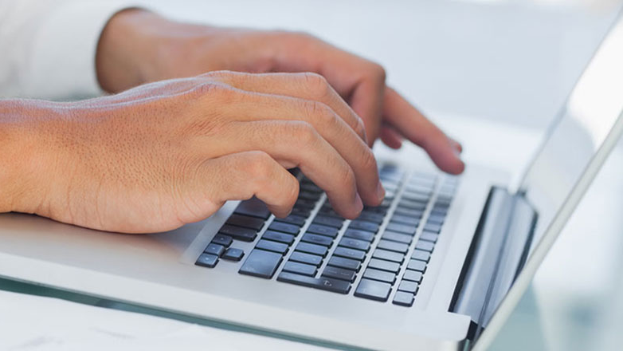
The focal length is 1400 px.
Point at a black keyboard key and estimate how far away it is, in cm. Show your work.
Position in the image: (315, 282)
Edges: (277, 277), (349, 288)
Apparent size = √((349 - 277)² + (288 - 277)²) = 73 px
Actual size ≈ 3.2 cm
Depth = focal length · actual size / apparent size = 1400 · 3.2 / 73 = 61.4 cm
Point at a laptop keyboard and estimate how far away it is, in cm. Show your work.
Position in the image: (342, 243)
Edges: (197, 258), (440, 227)
Apparent size = √((440 - 197)² + (258 - 227)²) = 245 px
Actual size ≈ 12.0 cm
Depth = focal length · actual size / apparent size = 1400 · 12.0 / 245 = 68.6 cm
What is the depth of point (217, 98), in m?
0.69
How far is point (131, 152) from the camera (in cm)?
67.5
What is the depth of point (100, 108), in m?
0.70
